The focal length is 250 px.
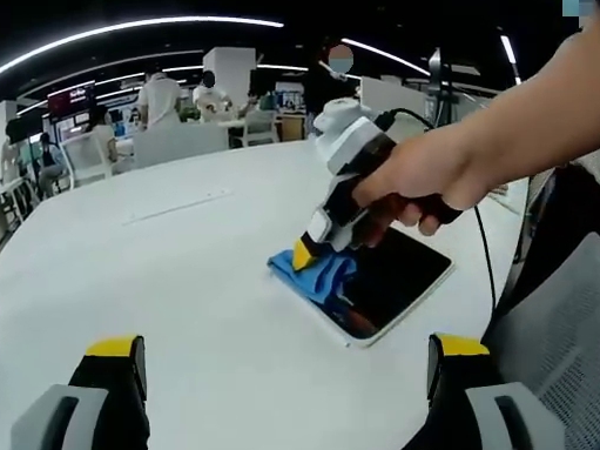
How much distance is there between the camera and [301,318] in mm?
274

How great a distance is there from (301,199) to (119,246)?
0.435m

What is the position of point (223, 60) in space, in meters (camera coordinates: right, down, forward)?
(-1.552, -3.563, 4.314)

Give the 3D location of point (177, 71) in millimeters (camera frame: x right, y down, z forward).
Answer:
(-2751, -3671, 4496)

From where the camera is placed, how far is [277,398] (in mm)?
184

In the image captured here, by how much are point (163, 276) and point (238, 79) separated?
18.058ft

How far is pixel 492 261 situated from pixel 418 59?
19.181 feet

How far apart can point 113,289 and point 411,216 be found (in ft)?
1.386

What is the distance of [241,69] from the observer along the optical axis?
458.6 cm

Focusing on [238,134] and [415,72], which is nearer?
[238,134]

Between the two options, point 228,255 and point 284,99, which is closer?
point 228,255

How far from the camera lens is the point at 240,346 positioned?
23.7 cm

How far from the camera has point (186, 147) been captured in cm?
107.9

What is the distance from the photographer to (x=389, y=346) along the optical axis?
23.4cm

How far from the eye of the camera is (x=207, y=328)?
10.07 inches

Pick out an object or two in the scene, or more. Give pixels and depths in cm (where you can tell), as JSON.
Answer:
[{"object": "broad white round-edged table", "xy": [191, 276], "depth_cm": 33.9}, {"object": "grey mesh office chair", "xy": [579, 335]}]

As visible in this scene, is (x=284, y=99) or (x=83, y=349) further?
(x=284, y=99)

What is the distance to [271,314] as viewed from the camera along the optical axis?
0.279 m
